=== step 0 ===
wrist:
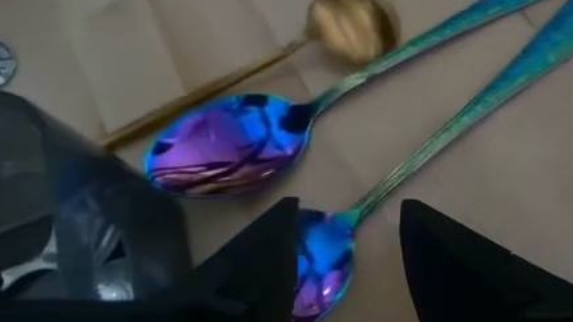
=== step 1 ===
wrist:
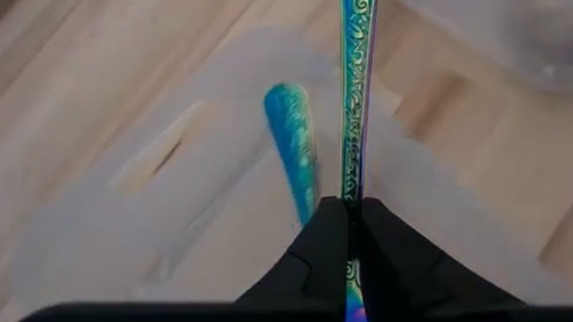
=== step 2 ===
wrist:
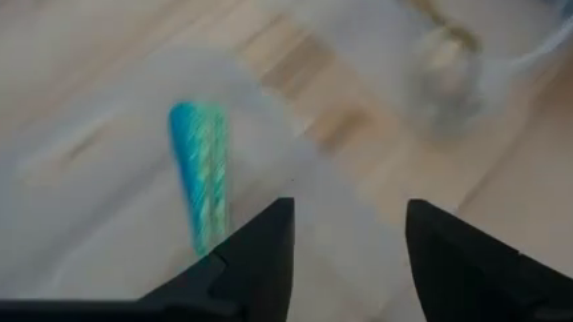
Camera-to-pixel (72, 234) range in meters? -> 0.223m.
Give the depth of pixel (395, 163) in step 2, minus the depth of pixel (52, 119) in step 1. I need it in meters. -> -0.037m.
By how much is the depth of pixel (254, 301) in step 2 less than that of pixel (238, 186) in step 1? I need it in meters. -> 0.159m.
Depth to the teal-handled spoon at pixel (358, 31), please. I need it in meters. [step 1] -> 0.102m.
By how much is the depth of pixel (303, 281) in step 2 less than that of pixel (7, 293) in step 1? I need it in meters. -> 0.035m.
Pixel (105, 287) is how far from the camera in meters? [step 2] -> 0.211m.
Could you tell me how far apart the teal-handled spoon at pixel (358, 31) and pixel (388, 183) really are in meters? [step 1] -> 0.115m.
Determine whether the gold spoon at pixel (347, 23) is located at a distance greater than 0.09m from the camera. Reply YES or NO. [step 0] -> YES.
